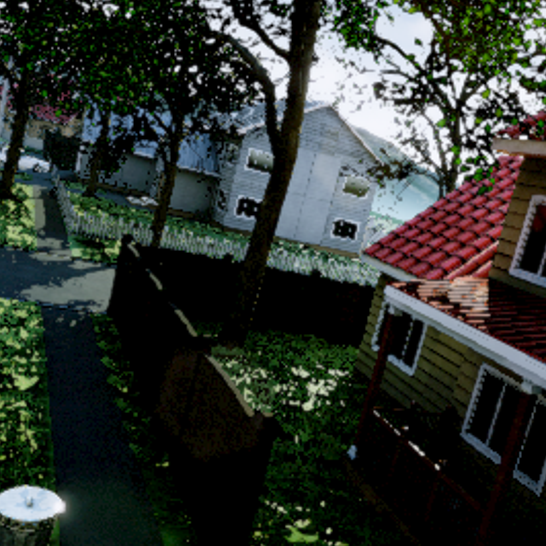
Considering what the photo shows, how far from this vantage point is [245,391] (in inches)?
548

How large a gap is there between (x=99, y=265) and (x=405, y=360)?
1346 cm

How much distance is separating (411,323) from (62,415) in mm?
7835

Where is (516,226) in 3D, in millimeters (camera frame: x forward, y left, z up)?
(11137, -4186, 798)

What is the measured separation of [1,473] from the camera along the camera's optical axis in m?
9.19

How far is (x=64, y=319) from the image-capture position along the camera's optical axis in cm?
1704

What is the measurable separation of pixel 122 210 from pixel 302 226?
38.8ft

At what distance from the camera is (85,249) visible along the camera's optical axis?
87.3 feet

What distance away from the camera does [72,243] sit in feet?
89.3

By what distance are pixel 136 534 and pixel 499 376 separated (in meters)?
6.27

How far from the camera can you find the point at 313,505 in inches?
400

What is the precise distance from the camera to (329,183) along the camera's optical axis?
43.4m

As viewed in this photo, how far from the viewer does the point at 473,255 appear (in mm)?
13883

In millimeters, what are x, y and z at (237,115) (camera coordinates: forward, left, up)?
(48333, 2621, 11575)

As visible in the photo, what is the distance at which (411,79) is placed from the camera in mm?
33131

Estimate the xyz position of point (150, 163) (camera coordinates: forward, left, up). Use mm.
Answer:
(51039, 9407, 8506)

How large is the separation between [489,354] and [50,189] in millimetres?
38572
